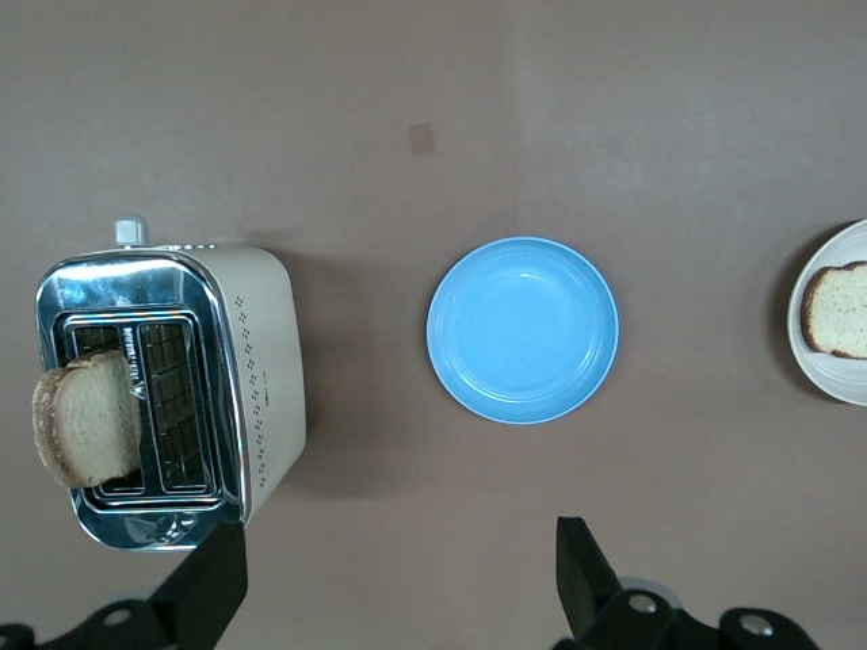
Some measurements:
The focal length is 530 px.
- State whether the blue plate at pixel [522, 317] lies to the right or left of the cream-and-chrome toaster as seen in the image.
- Right
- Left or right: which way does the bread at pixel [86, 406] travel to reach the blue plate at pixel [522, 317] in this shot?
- Right
